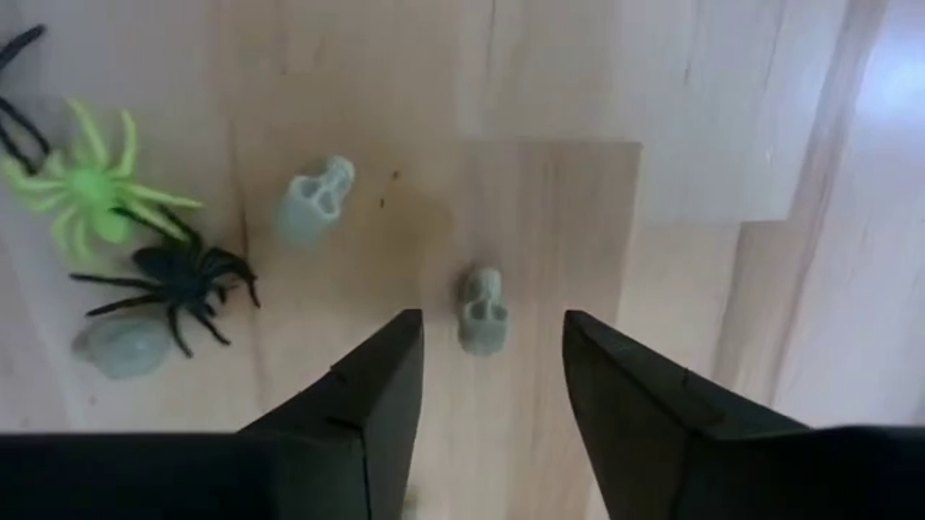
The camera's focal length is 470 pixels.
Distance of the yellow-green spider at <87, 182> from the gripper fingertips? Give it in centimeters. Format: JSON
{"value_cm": 9.0}

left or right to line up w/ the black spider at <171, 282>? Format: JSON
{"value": "left"}

